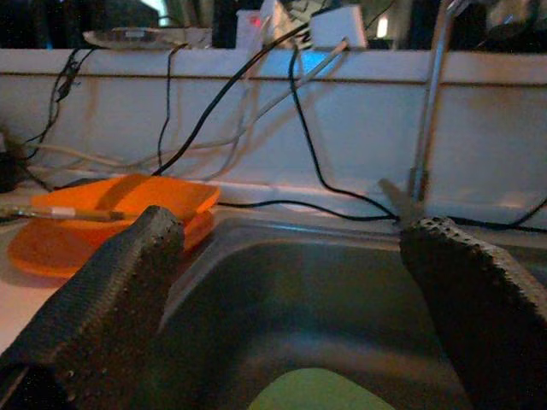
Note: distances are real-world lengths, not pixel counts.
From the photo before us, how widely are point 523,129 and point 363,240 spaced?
0.252 m

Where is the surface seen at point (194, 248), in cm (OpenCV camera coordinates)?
(-9.2, 5.9, 41.5)

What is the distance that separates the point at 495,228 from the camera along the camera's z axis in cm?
46.6

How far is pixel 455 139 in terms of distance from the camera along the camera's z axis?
0.462 meters

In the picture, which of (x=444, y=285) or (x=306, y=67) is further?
(x=306, y=67)

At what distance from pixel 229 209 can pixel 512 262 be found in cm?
48.8

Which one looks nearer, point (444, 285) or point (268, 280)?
point (444, 285)

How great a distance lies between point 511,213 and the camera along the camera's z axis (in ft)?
1.539

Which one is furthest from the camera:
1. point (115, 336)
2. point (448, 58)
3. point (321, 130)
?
point (321, 130)

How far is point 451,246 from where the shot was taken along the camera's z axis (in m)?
0.080

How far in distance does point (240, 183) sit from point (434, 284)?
19.06 inches

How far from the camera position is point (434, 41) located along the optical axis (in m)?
0.391

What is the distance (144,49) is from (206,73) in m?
0.101

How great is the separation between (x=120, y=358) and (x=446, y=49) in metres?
0.448

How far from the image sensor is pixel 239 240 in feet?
1.468

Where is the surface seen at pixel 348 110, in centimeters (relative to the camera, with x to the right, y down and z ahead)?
(10.9, -12.6, 47.9)

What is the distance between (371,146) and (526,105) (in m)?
0.194

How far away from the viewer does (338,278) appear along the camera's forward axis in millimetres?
454

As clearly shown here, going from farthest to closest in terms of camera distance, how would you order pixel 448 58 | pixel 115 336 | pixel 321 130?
pixel 321 130
pixel 448 58
pixel 115 336

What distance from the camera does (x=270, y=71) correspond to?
478mm

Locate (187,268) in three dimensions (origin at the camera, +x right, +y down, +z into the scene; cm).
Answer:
(-9.0, 7.4, 37.4)

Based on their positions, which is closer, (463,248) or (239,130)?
(463,248)

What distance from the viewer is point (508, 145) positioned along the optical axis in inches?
17.69
